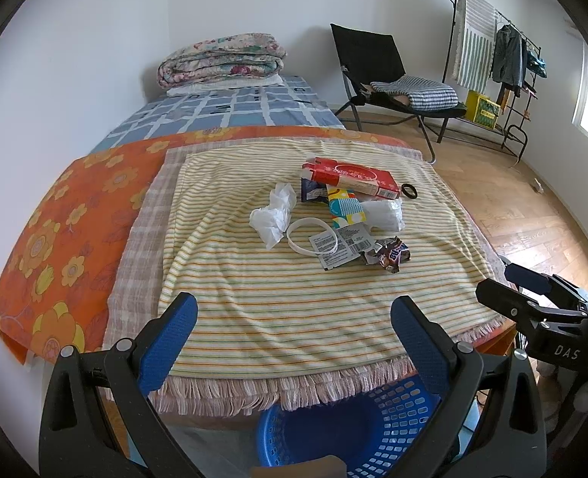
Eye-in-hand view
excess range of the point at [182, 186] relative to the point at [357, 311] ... 12 cm
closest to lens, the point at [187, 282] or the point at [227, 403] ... The point at [227, 403]
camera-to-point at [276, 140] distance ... 49 cm
